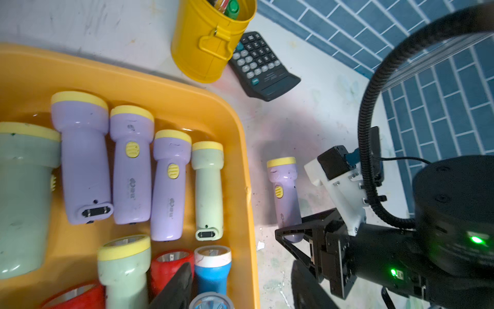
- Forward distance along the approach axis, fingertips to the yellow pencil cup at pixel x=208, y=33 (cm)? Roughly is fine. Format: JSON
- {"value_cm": 20}
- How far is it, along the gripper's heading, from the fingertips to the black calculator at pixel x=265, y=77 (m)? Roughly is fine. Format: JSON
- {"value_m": 0.31}
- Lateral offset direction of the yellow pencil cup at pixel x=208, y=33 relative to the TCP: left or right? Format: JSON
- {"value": "left"}
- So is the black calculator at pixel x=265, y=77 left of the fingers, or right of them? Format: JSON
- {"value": "right"}
